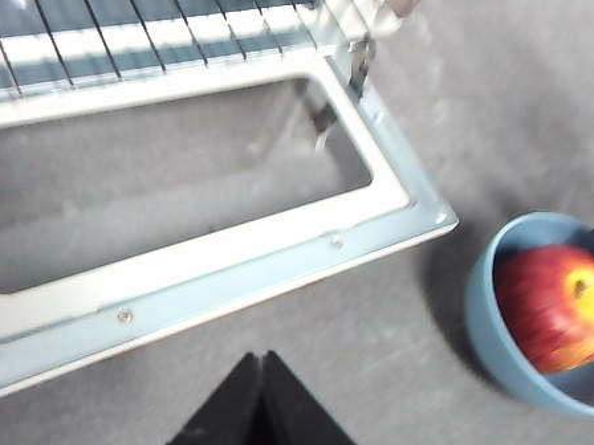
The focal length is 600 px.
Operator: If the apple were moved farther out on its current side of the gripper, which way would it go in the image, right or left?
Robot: right
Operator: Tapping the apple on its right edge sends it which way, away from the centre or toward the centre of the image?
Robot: toward the centre
